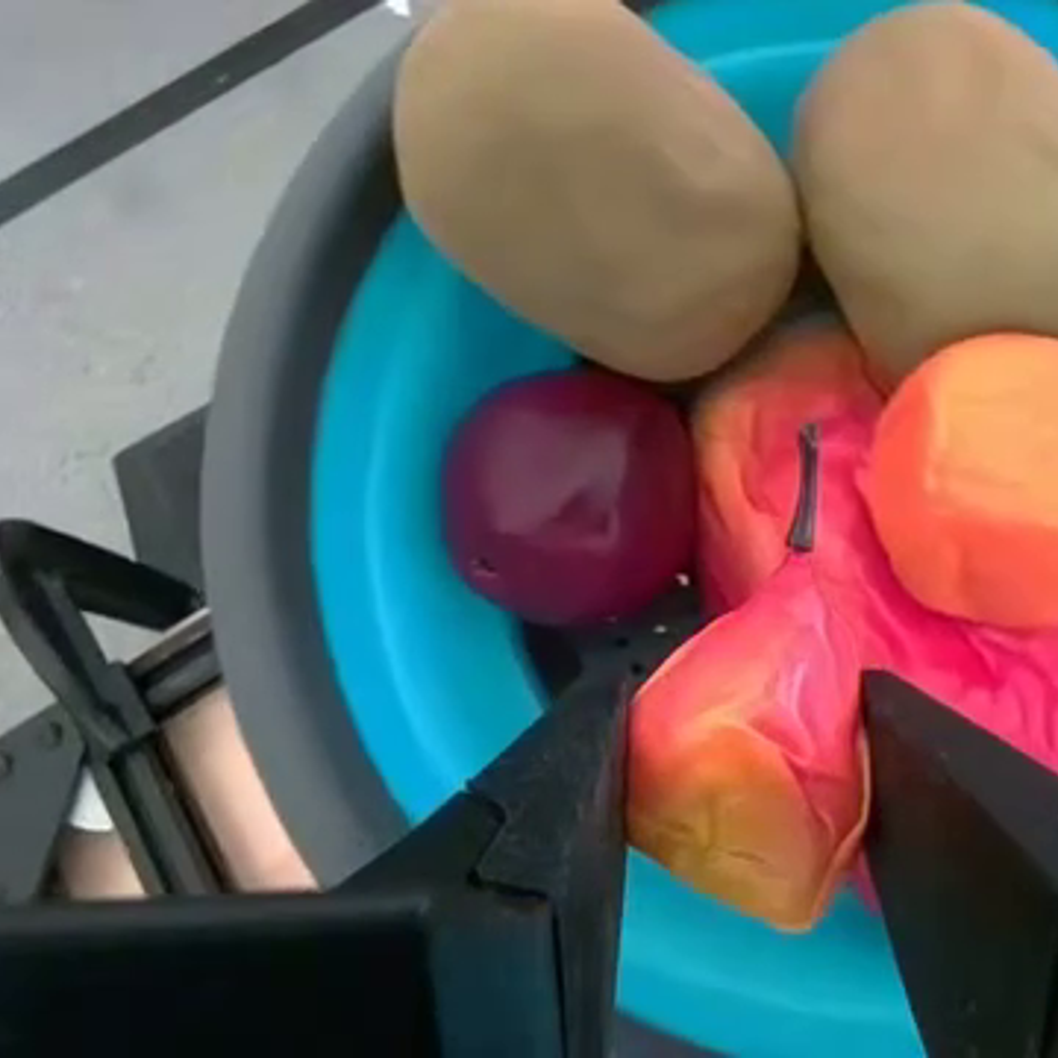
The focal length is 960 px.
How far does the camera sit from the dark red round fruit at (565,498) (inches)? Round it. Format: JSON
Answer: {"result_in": 6}
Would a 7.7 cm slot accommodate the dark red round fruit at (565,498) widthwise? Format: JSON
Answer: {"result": true}
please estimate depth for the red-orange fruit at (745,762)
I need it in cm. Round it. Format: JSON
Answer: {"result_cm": 9}
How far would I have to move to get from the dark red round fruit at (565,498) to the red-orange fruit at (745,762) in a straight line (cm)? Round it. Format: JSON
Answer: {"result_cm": 8}
